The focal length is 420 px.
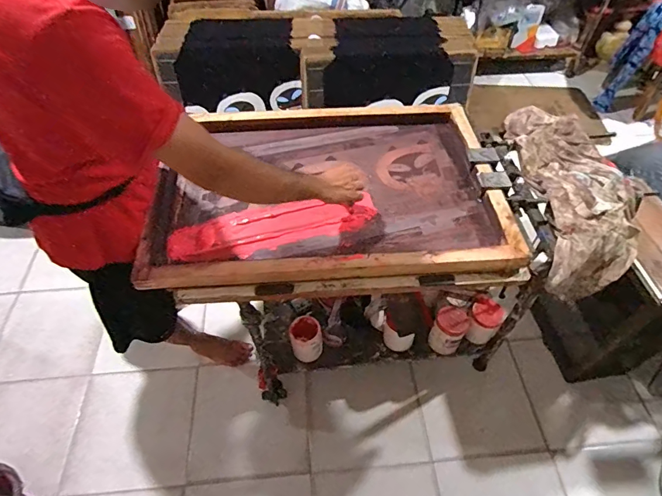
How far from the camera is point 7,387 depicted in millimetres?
1639

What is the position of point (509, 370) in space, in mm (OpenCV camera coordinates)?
(683, 468, 1602)

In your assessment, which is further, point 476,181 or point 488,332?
point 488,332

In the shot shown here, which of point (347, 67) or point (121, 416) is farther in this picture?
point (347, 67)

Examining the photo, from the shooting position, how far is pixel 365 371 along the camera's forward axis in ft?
4.945

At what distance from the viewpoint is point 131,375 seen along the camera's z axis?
159.6cm

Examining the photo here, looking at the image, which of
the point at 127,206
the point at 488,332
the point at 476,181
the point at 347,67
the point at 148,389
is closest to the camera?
the point at 127,206

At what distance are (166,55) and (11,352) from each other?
1524 millimetres

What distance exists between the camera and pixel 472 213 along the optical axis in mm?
1058

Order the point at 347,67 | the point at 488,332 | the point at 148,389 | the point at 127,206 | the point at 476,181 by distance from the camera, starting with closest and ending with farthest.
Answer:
the point at 127,206 → the point at 476,181 → the point at 488,332 → the point at 148,389 → the point at 347,67

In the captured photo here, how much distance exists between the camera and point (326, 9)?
2.244m

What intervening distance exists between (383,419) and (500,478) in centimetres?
41.1

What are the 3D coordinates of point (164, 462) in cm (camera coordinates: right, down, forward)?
(-58.3, 75.4, 147.1)

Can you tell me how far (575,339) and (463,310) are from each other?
479 millimetres

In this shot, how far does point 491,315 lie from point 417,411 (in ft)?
1.465

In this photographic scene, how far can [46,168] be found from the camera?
0.788 metres

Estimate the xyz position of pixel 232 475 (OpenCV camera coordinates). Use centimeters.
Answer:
(-33.3, 76.8, 141.9)

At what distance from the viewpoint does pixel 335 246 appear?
3.287ft

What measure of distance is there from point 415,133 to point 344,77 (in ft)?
3.096

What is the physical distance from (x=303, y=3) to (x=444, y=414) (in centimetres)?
211.3

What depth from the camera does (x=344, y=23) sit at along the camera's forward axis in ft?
6.492

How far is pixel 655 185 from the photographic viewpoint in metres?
1.415

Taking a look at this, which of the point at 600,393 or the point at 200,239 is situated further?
the point at 600,393
